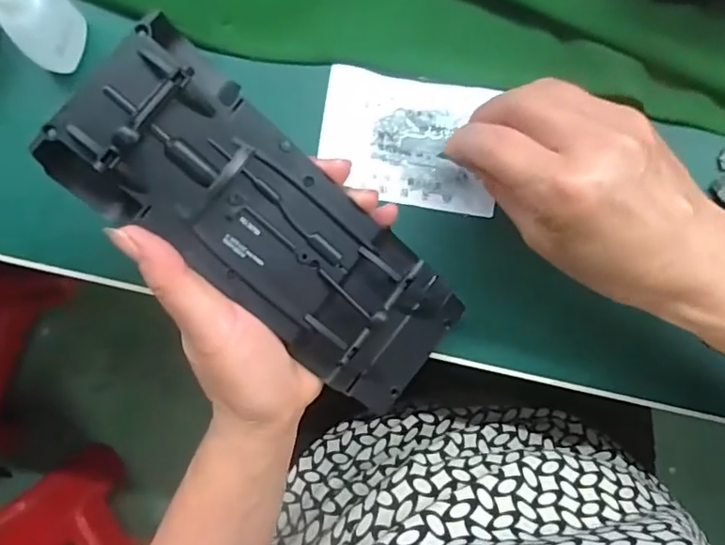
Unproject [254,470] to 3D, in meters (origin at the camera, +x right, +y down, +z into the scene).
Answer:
(-0.052, 0.094, 0.262)

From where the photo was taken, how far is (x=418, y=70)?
325mm

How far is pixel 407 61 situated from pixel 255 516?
0.263 meters

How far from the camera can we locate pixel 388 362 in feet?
0.915

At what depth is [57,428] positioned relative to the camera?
102.7 cm

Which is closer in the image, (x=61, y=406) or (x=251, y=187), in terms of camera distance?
(x=251, y=187)

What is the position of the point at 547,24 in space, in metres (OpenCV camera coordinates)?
(0.101, -0.134, 0.305)

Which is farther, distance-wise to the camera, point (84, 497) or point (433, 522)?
point (84, 497)

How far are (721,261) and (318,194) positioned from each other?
0.171 meters

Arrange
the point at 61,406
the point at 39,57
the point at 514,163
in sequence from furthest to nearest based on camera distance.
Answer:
the point at 61,406 → the point at 39,57 → the point at 514,163

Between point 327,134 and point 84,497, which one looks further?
point 84,497

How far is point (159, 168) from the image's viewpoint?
0.726 ft

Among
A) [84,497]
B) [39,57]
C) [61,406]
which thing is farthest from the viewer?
[61,406]

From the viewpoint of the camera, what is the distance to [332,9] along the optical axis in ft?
1.010

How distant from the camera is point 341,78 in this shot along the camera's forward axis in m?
0.303

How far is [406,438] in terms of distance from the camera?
382 millimetres

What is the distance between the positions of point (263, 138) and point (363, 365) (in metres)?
0.118

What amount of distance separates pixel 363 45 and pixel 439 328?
16.6 centimetres

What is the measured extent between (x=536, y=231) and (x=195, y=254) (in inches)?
5.79

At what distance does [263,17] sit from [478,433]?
28.4 cm

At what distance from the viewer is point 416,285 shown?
27.9 centimetres

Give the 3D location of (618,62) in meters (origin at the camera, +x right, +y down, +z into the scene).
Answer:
(0.136, -0.112, 0.299)

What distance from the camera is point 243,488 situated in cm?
26.6
